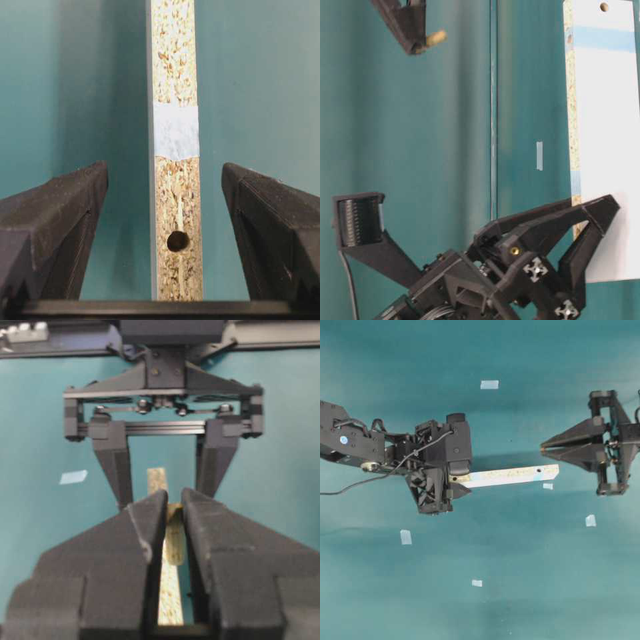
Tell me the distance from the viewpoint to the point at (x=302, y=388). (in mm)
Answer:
577 millimeters
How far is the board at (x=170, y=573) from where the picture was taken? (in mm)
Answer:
311 millimeters
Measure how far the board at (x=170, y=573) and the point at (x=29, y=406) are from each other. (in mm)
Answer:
370 millimeters
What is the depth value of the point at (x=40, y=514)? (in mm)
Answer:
416 millimeters
